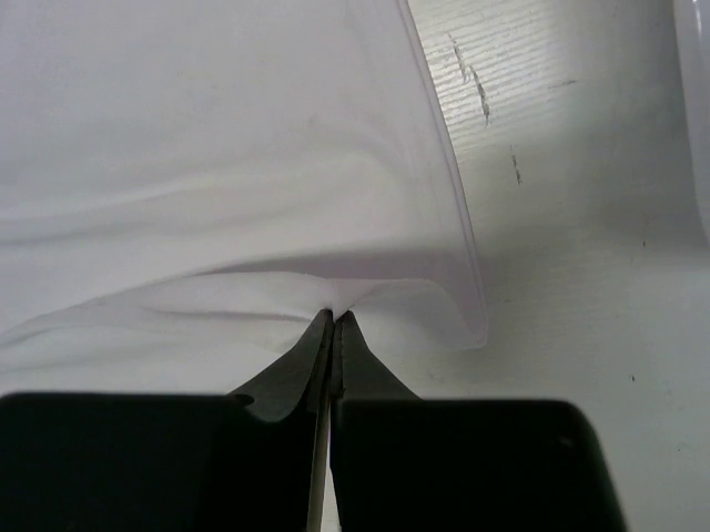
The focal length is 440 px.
deeper object, the point at [576, 18] vs the point at [594, 491] = the point at [576, 18]
viewer distance to the point at [438, 203] = 21 cm
nearer of the point at [62, 295] and the point at [313, 488] = the point at [313, 488]
the point at [543, 88] camera depth = 18 cm
dist the point at [438, 203] to the point at [543, 88] = 6 cm
